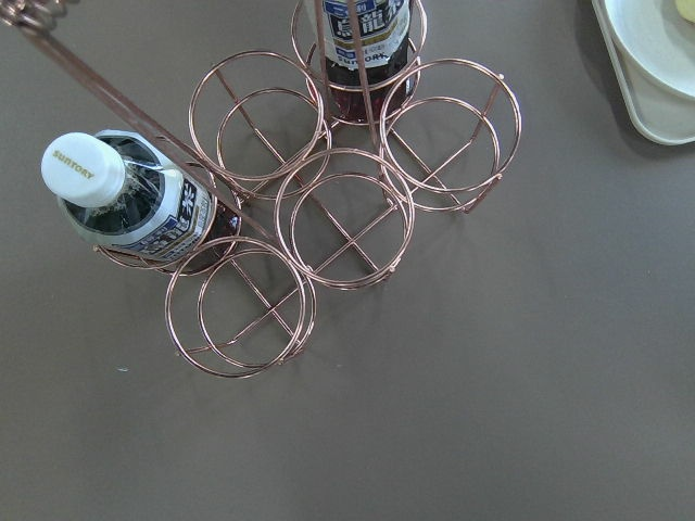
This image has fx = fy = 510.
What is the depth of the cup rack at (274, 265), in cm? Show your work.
True span ≈ 28.0 cm
Edges: (260, 51), (260, 371)
Span in pixels = 371 − 51 = 320 px
Distance = focal length × true span / span in pixels = 510 × 28.0 / 320 = 44.6 cm
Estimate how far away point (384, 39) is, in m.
0.302
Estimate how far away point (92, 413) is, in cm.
42.4
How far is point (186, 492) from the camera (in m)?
0.413
